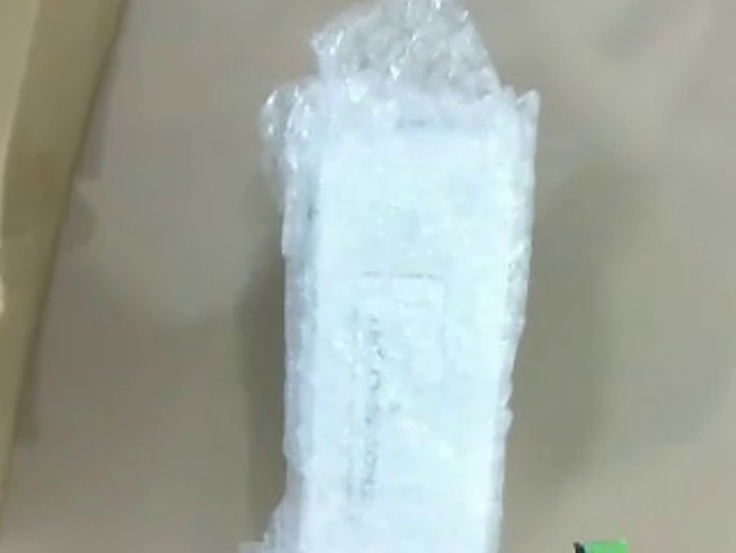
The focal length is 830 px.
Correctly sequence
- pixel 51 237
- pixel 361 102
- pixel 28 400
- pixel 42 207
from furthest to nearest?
pixel 28 400
pixel 51 237
pixel 42 207
pixel 361 102

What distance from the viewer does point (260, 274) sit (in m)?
0.276

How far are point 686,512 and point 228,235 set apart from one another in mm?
199

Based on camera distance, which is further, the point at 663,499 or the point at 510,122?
the point at 663,499

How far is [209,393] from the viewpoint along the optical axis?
28.2 centimetres

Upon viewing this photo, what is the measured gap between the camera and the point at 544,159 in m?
0.272

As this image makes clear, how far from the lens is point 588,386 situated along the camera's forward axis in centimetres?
28.6

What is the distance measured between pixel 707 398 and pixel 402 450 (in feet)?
0.469

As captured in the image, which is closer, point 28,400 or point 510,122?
point 510,122

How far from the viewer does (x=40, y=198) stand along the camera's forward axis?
230mm

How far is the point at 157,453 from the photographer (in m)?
0.285

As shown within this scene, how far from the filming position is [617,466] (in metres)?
0.291

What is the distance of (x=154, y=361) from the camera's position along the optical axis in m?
0.280

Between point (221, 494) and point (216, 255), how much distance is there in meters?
0.086

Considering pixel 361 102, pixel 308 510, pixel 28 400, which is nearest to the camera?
pixel 361 102

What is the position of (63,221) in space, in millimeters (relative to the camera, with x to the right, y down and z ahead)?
(-102, -20, 268)

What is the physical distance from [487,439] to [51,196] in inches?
5.78

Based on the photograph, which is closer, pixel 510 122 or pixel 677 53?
pixel 510 122

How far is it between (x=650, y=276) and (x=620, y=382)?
39mm

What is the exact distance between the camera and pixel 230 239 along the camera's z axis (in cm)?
27.4

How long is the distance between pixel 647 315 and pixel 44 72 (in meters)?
0.209

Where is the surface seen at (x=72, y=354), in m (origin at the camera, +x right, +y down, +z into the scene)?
(-0.103, 0.026, 0.278)

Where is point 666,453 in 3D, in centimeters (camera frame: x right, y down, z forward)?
(11.1, 6.4, 29.1)
